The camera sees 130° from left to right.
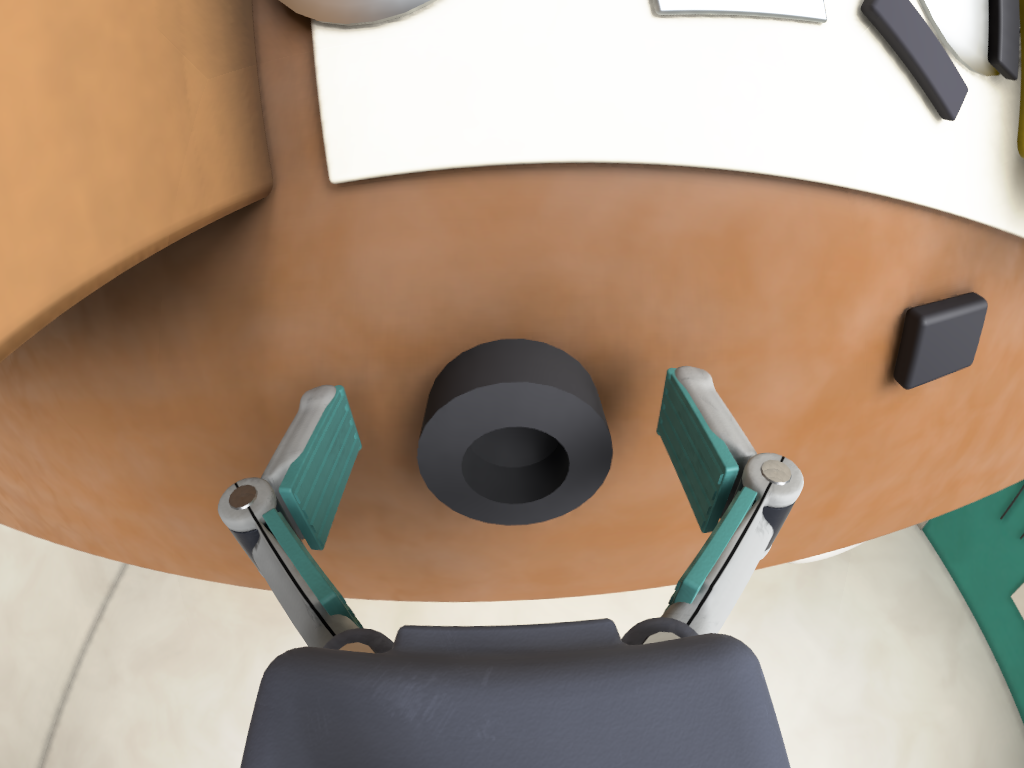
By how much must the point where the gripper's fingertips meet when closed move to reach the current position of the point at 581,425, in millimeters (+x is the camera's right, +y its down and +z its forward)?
(24, 6, 3)

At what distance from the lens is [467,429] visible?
13.8 centimetres

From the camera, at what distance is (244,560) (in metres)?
0.232

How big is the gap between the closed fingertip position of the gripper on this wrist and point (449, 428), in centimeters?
1.9

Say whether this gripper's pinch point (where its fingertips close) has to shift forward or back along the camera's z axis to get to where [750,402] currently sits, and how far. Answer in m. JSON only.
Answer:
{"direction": "forward", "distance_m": 0.035}

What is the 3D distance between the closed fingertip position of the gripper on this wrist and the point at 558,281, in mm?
44

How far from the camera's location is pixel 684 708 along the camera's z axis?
4.1 cm

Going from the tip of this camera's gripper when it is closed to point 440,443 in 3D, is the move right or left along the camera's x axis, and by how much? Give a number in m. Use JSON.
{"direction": "left", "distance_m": 0.021}

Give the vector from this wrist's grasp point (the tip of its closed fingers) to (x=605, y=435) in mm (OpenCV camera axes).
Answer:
(32, 9, 7)

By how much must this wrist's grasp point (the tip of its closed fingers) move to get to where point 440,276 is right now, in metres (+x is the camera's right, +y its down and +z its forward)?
(-0.021, -0.042, 0.004)

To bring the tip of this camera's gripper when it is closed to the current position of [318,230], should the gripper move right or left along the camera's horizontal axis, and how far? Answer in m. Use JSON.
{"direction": "left", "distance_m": 0.060}

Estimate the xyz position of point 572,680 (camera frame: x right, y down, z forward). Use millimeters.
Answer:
(7, 36, 46)

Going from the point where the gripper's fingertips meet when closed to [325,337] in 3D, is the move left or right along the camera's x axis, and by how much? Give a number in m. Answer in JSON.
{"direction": "left", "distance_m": 0.065}

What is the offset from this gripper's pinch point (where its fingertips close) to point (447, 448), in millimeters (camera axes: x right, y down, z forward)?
(-19, 14, 7)

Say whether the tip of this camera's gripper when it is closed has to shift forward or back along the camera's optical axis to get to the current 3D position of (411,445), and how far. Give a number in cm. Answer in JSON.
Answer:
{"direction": "forward", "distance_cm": 4.3}

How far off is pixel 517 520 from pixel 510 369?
63 mm

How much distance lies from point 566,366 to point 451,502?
2.52 inches

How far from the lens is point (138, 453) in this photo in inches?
7.21

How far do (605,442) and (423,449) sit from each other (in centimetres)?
6.0

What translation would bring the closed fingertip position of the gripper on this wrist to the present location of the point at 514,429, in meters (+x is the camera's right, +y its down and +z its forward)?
(0.003, 0.009, 0.026)
